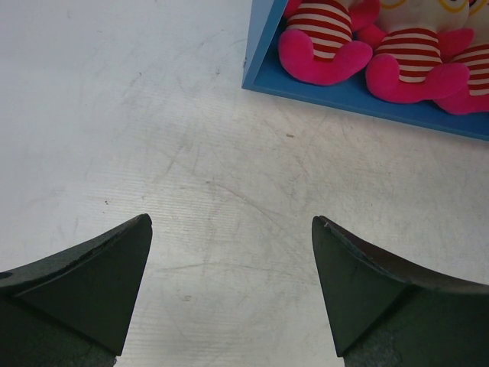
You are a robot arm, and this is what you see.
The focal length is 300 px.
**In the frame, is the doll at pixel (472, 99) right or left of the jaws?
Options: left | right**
right

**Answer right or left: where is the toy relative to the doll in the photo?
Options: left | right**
left

